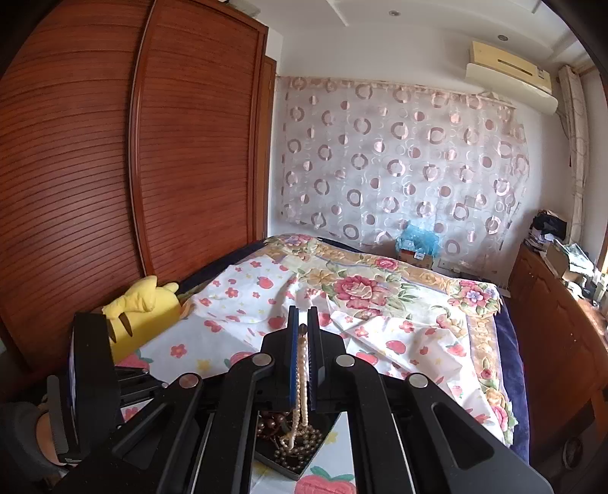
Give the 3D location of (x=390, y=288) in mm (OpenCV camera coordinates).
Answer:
(439, 162, 1118)

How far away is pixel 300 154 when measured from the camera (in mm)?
2057

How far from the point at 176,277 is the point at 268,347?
3.403 feet

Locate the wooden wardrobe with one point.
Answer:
[95, 171]

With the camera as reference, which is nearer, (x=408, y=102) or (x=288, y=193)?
(x=408, y=102)

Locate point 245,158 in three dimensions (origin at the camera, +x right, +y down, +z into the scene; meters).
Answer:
(-0.316, -0.538, 1.184)

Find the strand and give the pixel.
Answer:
(302,372)

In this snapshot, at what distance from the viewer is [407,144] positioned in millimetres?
1612

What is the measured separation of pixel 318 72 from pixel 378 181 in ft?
3.917

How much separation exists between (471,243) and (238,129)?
1921mm

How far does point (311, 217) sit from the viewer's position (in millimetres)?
2247

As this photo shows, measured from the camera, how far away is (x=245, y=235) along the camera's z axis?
54.08 inches

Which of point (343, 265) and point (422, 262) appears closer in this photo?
point (343, 265)

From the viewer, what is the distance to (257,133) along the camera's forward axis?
1.179 m

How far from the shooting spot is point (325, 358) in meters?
0.085

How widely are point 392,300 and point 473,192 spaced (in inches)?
50.20

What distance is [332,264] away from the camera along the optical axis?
1.312 meters

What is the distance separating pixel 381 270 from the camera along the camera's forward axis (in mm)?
1255

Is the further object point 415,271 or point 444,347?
point 415,271

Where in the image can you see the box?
(300, 467)
